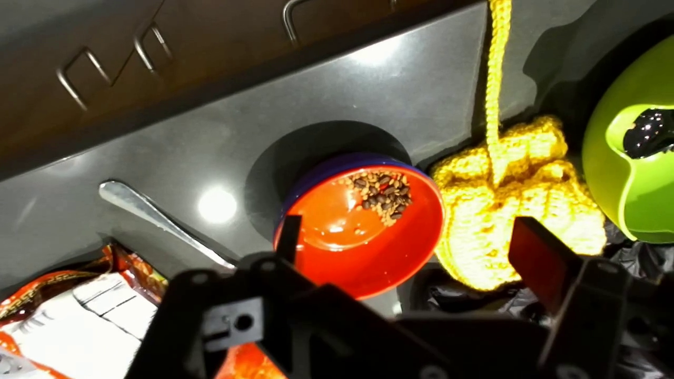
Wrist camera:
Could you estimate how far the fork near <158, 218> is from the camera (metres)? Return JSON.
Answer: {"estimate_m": 0.308}
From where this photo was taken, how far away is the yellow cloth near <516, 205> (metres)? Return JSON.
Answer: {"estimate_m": 0.317}
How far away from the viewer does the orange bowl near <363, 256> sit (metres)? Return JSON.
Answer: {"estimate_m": 0.355}
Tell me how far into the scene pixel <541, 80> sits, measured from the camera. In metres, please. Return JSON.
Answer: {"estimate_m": 0.307}
